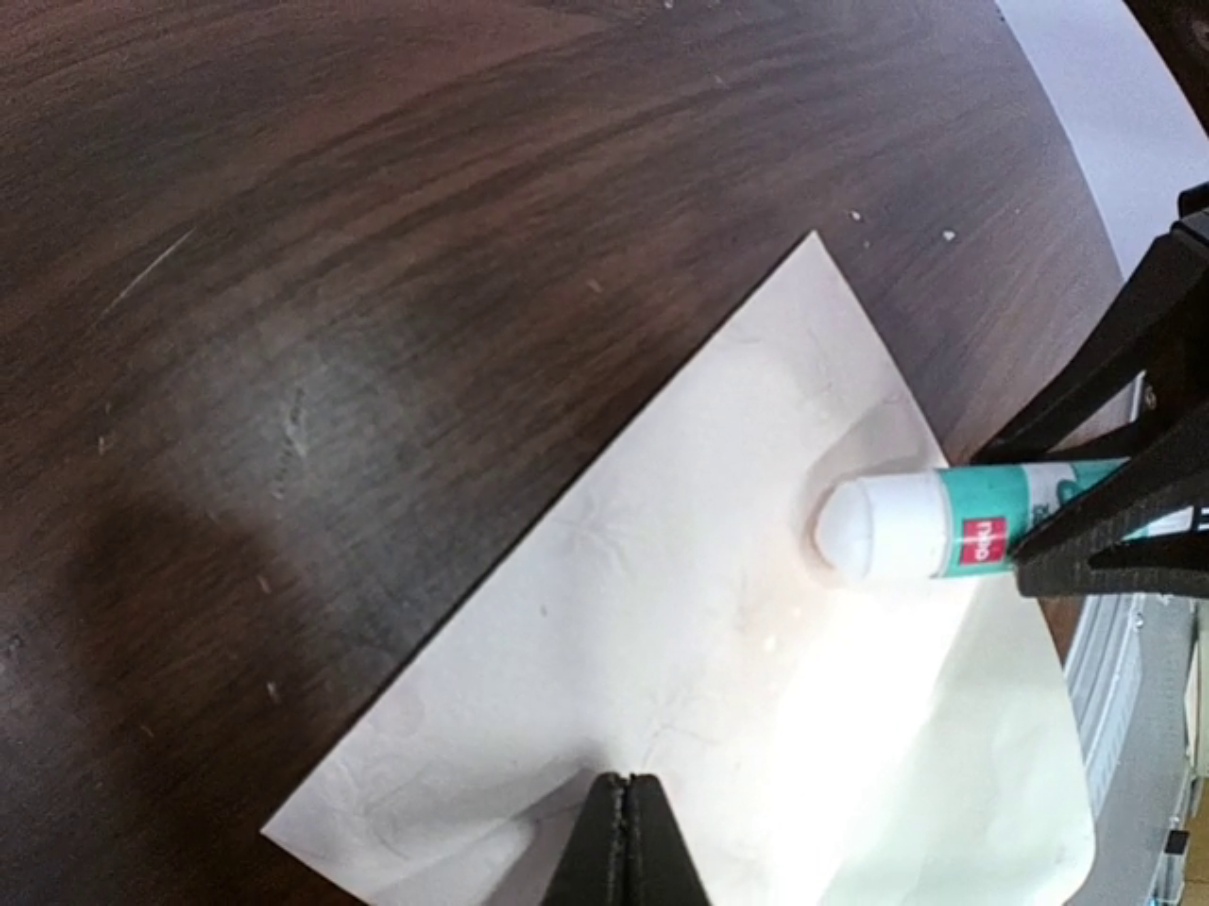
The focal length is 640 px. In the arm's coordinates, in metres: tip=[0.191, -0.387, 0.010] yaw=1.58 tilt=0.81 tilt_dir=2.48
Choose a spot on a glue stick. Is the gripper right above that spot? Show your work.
Glue stick: at (941, 523)
Where the gripper would land: (614, 795)
Offset right in the picture: about 0.056 m
Offset up in the picture: about 0.046 m
Picture right, in the arm's axes = (cos(yaw), sin(yaw)) = (cos(1.58), sin(1.58)) = (-0.009, 1.000)
Picture up, in the arm's axes = (-sin(yaw), cos(yaw)) = (-1.000, -0.009)
Move = offset right * picture right + offset up * picture up = 0.056 * (-0.009, 1.000) + 0.046 * (-1.000, -0.009) = (-0.047, 0.056) m
Goal = tip + move = (0.191, -0.387) + (-0.047, 0.056) = (0.144, -0.331) m
Distance to move = sqrt((-0.047)^2 + 0.056^2) = 0.073 m
Lined up (within 0.02 m)? 0.073 >= 0.02, so no
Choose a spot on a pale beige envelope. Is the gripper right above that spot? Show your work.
Pale beige envelope: at (866, 746)
Where the gripper would land: (614, 795)
Offset right in the picture: about 0.071 m
Offset up in the picture: about -0.004 m
Picture right, in the arm's axes = (cos(yaw), sin(yaw)) = (cos(1.58), sin(1.58)) = (-0.009, 1.000)
Picture up, in the arm's axes = (-sin(yaw), cos(yaw)) = (-1.000, -0.009)
Move = offset right * picture right + offset up * picture up = 0.071 * (-0.009, 1.000) + (-0.004) * (-1.000, -0.009) = (0.003, 0.071) m
Goal = tip + move = (0.191, -0.387) + (0.003, 0.071) = (0.194, -0.316) m
Distance to move = sqrt(0.003^2 + 0.071^2) = 0.071 m
Lined up (within 0.02 m)? 0.071 >= 0.02, so no
